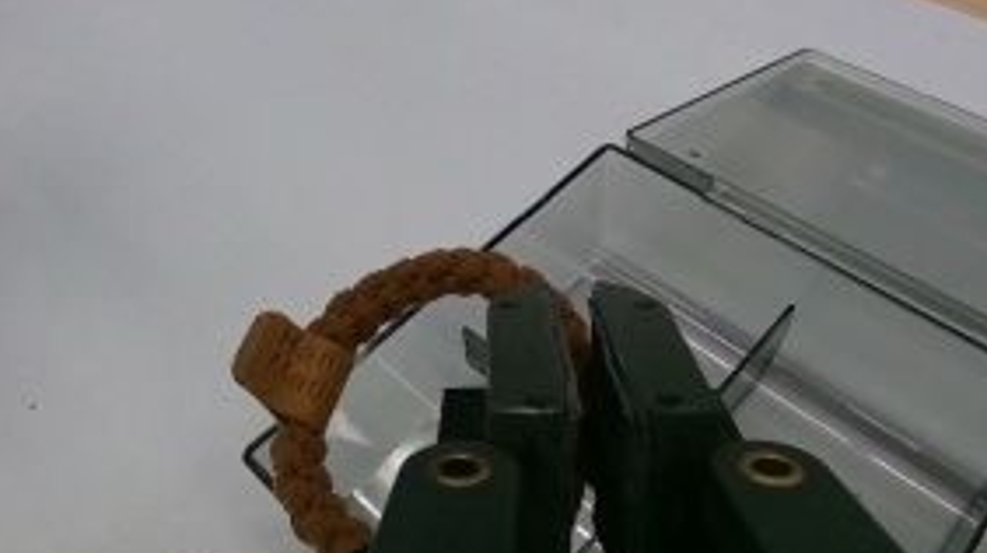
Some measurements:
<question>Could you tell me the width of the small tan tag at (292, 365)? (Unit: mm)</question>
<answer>14 millimeters</answer>
